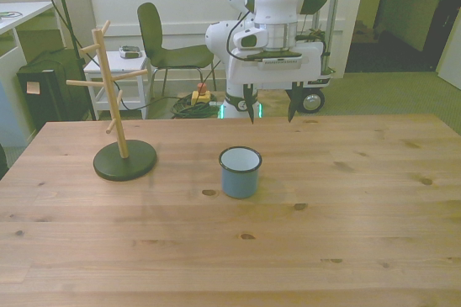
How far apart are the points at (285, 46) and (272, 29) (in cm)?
4.5
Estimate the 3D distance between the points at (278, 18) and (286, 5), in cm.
2.5
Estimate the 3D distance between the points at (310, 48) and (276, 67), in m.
0.078
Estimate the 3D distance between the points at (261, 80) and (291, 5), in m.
0.159
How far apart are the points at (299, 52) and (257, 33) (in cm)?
10.1
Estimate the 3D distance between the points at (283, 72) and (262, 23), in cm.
11.5
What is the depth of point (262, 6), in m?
0.633
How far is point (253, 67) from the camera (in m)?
0.695
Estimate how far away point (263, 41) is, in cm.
65.0
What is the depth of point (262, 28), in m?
0.647
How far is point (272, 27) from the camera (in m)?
0.634
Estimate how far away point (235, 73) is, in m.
0.702
